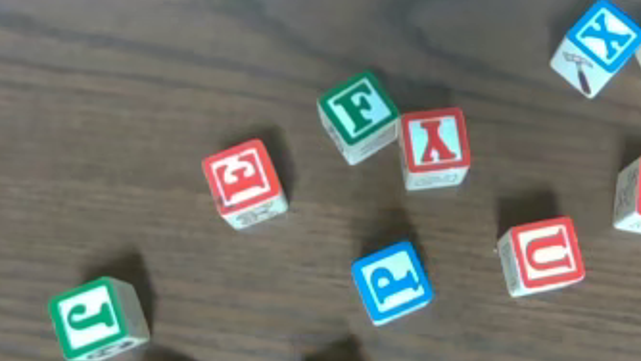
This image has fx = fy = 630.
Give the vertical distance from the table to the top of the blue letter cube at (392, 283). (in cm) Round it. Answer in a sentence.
The top of the blue letter cube at (392, 283) is 3 cm above the table.
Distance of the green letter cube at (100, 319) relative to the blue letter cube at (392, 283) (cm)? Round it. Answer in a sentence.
A straight line from the blue letter cube at (392, 283) to the green letter cube at (100, 319) would be 13 cm long.
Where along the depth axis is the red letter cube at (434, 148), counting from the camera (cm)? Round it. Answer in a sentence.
The depth at the red letter cube at (434, 148) is 30 cm.
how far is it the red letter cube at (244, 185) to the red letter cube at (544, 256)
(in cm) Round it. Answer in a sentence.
The 3D distance between the red letter cube at (244, 185) and the red letter cube at (544, 256) comes to 14 cm.
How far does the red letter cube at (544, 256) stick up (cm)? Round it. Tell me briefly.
The red letter cube at (544, 256) stands 3 cm high.
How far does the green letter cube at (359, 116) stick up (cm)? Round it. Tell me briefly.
The green letter cube at (359, 116) stands 3 cm high.
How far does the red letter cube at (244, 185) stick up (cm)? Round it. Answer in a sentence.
In this pose, the height of the red letter cube at (244, 185) is 3 cm.
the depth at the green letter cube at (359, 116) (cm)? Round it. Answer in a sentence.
The distance from the camera to the green letter cube at (359, 116) is 30 cm.
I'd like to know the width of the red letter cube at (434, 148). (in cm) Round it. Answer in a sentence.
For the red letter cube at (434, 148), the width is 3 cm.
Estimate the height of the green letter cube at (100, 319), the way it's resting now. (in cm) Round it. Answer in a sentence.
In this pose, the height of the green letter cube at (100, 319) is 3 cm.
